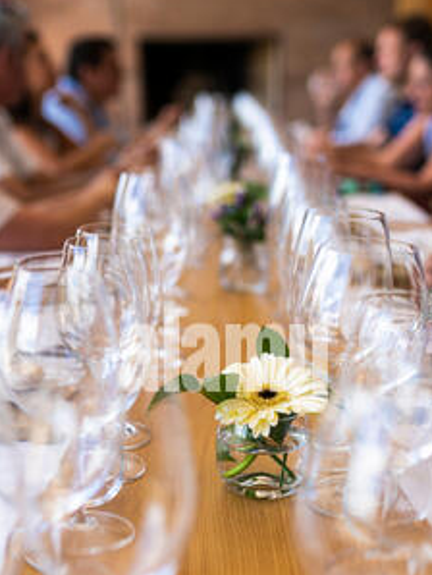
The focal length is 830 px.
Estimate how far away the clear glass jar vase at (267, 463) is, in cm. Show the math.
Edge pixels: (215, 457), (304, 457)
Physical span ≈ 7.3 cm
Apparent span = 304 - 215 = 89 px
Depth = focal length · physical span / apparent span = 830 · 7.3 / 89 = 68.1 cm
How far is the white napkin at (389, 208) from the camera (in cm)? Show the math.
Edge pixels: (355, 194), (426, 224)
Physical span ≈ 19.4 cm
Apparent span = √((426 - 355)² + (224 - 194)²) = 77 px
Depth = focal length · physical span / apparent span = 830 · 19.4 / 77 = 209.1 cm
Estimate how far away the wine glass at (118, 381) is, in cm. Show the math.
Edge pixels: (98, 229), (110, 551)
Physical span ≈ 25.6 cm
Apparent span = √((110 - 98)² + (551 - 229)²) = 322 px
Depth = focal length · physical span / apparent span = 830 · 25.6 / 322 = 66.0 cm
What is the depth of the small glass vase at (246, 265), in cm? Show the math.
Edge pixels: (242, 242), (242, 293)
Physical span ≈ 7.9 cm
Apparent span = 293 - 242 = 51 px
Depth = focal length · physical span / apparent span = 830 · 7.9 / 51 = 128.6 cm
